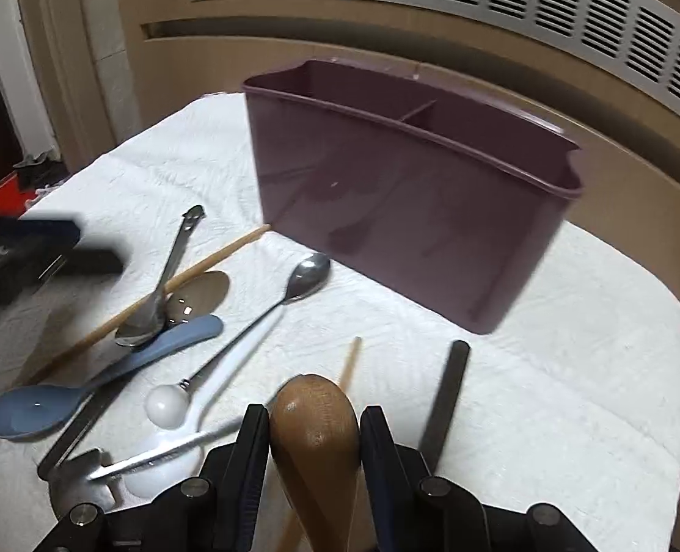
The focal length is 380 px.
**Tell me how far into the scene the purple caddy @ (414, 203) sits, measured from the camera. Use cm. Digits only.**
17.9

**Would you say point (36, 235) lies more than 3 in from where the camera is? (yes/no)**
yes

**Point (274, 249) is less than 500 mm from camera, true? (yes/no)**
yes

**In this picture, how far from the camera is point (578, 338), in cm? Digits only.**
20.9

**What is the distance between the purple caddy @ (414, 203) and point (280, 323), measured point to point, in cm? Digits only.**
9.8

